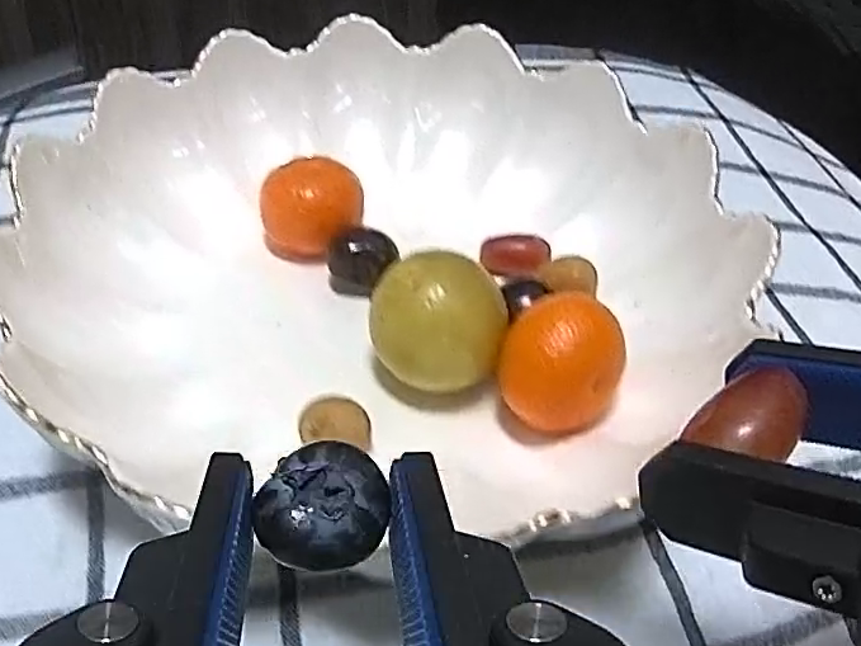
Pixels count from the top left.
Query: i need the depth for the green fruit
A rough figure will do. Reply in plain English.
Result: Seen from the camera, the green fruit lies at a depth of 25 cm.
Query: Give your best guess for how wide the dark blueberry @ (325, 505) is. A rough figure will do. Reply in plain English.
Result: A gripper closing on the dark blueberry @ (325, 505) needs an opening of about 2 cm.
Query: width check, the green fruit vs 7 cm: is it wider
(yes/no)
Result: No
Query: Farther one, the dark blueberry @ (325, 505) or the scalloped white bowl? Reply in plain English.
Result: Depth comparison of the dark blueberry @ (325, 505) and the scalloped white bowl: the farther is the scalloped white bowl.
